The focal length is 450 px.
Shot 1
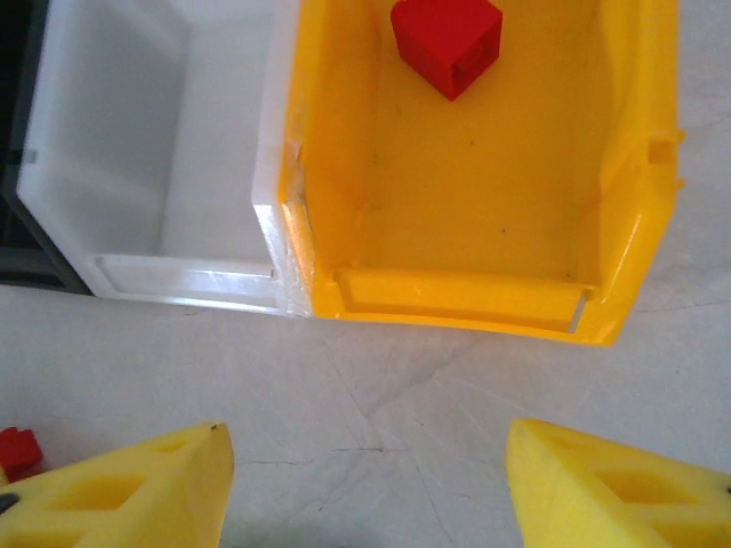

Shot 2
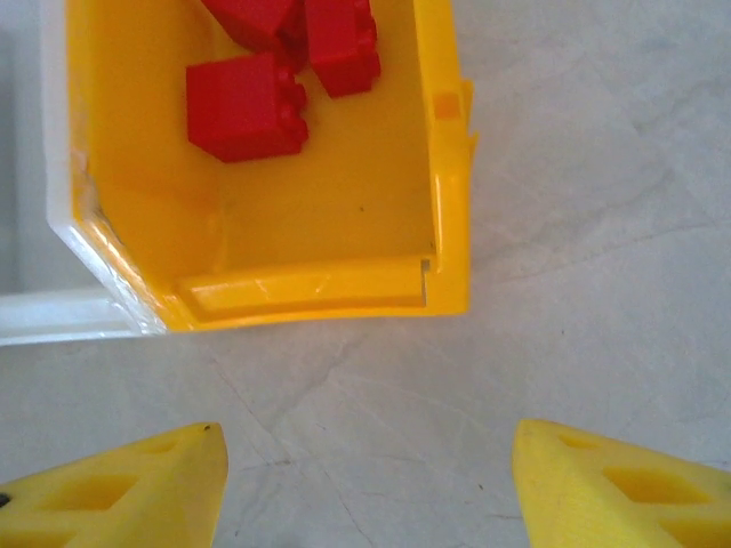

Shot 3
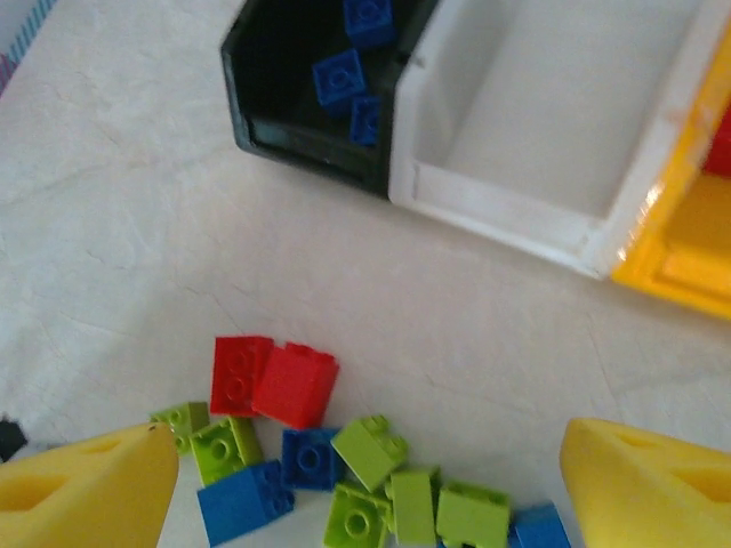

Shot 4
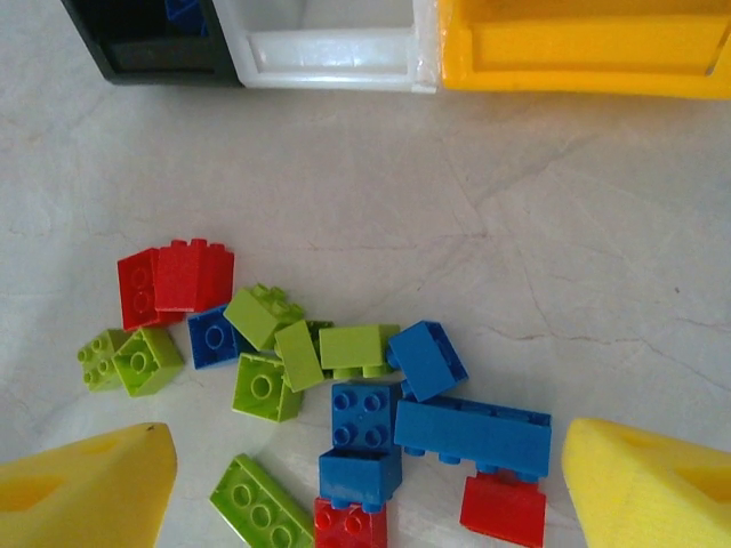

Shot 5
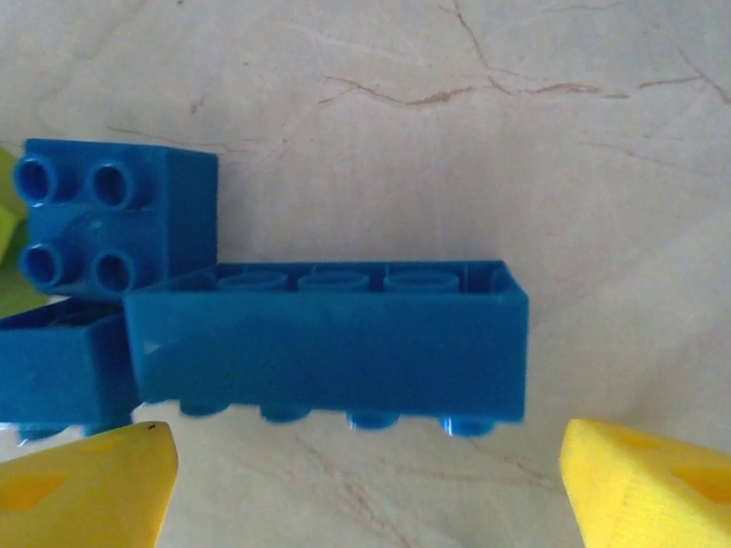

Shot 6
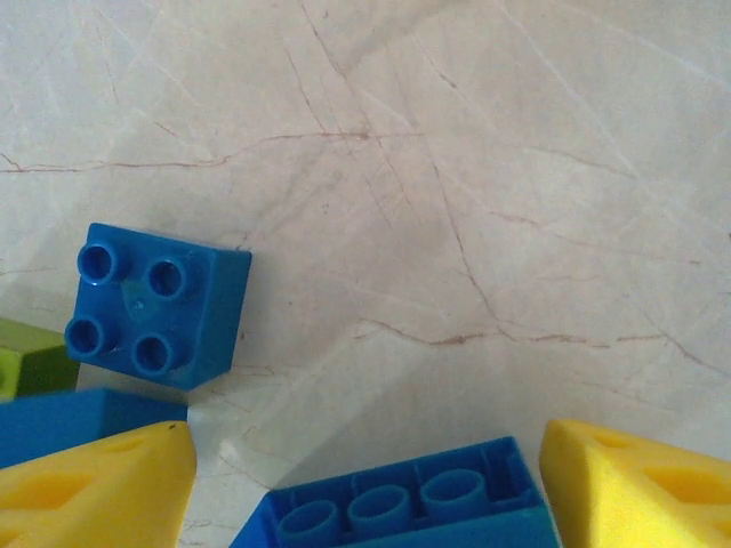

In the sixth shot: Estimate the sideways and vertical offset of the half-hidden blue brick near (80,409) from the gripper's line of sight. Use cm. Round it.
Left 6 centimeters, up 1 centimeter
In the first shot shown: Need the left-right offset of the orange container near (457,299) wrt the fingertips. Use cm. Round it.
Right 4 centimeters
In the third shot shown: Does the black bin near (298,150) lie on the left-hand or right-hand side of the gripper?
Left
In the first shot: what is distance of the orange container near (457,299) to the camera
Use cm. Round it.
About 18 centimeters
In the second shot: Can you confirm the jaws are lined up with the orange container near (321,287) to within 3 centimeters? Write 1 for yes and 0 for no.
1
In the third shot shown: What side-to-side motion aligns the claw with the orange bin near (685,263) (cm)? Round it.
Right 14 centimeters
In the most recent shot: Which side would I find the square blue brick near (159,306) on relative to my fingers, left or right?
Left
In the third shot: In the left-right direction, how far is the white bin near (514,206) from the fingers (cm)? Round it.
Right 7 centimeters
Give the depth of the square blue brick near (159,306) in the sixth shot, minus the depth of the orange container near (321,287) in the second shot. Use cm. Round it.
-7 centimeters
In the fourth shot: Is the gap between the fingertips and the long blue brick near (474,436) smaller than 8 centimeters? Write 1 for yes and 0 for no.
0
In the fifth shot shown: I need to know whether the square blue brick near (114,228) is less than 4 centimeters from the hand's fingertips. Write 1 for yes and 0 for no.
0
